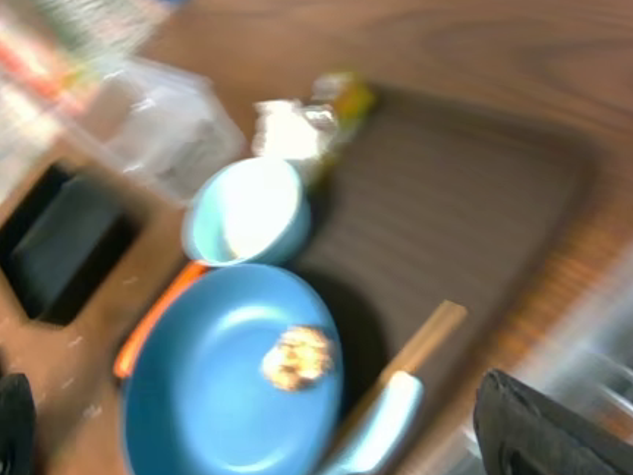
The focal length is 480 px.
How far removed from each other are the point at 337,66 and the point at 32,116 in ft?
2.050

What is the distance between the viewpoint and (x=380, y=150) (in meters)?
0.470

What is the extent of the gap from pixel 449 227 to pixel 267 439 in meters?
0.220

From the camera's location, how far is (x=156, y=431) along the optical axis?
0.395 m

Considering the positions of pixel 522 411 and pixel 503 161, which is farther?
pixel 503 161

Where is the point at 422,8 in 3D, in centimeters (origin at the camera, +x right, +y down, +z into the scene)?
(11.8, -25.9, 55.3)

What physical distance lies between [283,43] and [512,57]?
0.313 meters

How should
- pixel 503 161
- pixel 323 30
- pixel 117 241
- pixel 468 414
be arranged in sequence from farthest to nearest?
pixel 323 30
pixel 117 241
pixel 503 161
pixel 468 414

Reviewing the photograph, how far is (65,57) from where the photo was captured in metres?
0.832

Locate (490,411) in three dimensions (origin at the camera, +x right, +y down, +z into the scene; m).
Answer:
(0.034, 0.035, 0.099)

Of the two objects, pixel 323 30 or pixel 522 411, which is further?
pixel 323 30

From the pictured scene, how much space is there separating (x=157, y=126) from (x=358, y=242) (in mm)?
428

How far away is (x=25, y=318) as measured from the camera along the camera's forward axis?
1.848ft

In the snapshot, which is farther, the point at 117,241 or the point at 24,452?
the point at 117,241

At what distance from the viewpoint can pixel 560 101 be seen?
1.354 feet

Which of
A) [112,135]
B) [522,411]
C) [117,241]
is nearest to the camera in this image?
[522,411]

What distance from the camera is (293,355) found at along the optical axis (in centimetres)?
37.2

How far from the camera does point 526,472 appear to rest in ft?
0.293

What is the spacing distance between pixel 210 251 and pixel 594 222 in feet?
1.050

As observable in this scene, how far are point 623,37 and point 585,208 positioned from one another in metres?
0.166

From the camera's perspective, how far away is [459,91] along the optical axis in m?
0.466

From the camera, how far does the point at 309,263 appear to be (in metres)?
0.440

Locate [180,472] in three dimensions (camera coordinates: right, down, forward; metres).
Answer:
(-0.109, 0.190, 0.370)
